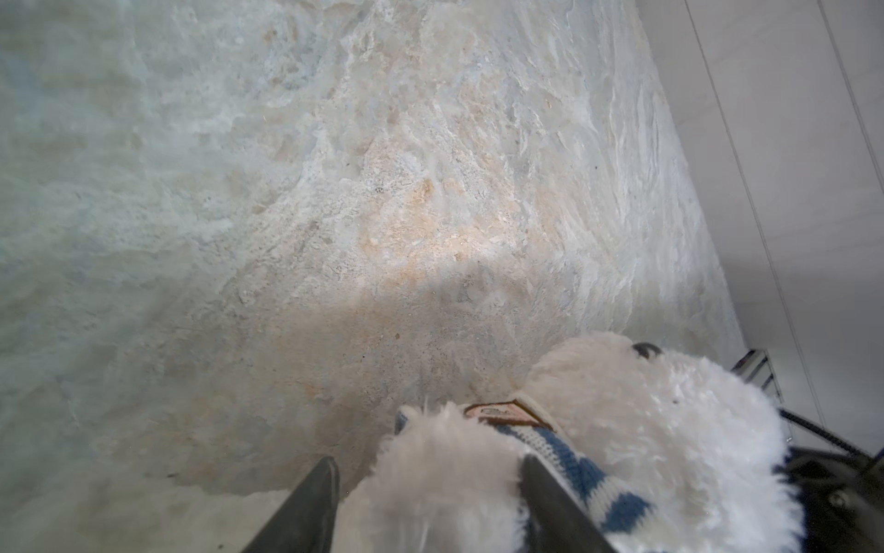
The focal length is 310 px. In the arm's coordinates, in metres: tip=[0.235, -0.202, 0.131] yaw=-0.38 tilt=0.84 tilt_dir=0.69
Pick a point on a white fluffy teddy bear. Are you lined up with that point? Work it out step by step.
White fluffy teddy bear: pixel (658, 440)
Going straight down, the gripper lands at: (424, 473)
Error right in the picture ≈ 0.087 m
Error up in the picture ≈ 0.004 m
Picture right, in the arm's axes = (cos(yaw), sin(yaw)) = (cos(-0.38), sin(-0.38)) = (0.929, -0.371)
Picture up, in the arm's axes = (-sin(yaw), cos(yaw)) = (0.371, 0.929)
Move = error right × picture right + error up × picture up = 0.087 × (0.929, -0.371) + 0.004 × (0.371, 0.929) = (0.082, -0.029) m
Target = tip + move = (0.235, -0.202) + (0.082, -0.029) = (0.317, -0.231) m
Distance to move = √(0.082² + (-0.029)²) = 0.087 m
Lined up (within 0.02 m)? 0.087 ≥ 0.02, so no
